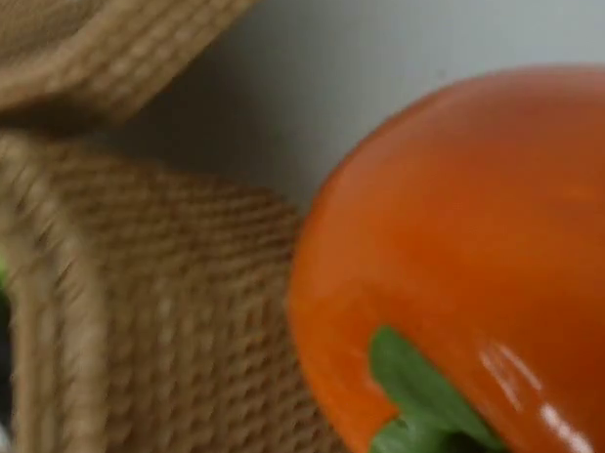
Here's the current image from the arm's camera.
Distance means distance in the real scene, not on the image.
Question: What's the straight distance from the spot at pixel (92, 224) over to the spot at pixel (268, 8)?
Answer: 140 millimetres or so.

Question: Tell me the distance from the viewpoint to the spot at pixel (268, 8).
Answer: Roughly 349 millimetres.

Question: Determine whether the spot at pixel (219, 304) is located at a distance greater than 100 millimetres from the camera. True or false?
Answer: true

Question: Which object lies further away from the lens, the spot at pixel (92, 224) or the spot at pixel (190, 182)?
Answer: Probably the spot at pixel (190, 182).

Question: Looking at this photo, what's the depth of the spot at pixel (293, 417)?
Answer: Roughly 266 millimetres.

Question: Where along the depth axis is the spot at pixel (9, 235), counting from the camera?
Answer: About 237 millimetres.

